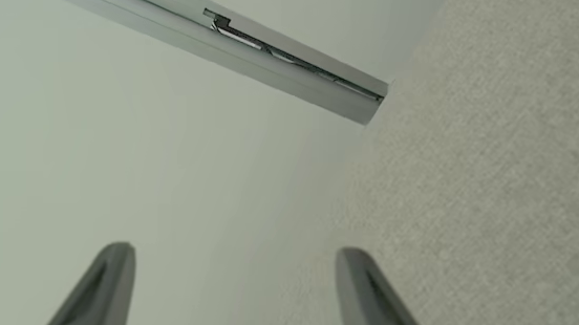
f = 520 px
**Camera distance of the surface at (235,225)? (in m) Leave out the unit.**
0.794

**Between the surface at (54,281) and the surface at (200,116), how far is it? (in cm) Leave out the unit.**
39.4

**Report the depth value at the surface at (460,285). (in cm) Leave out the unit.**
22.4

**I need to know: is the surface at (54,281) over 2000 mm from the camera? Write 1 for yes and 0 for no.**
0

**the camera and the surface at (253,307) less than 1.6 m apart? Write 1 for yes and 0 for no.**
1

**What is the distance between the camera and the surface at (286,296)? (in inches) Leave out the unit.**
16.3

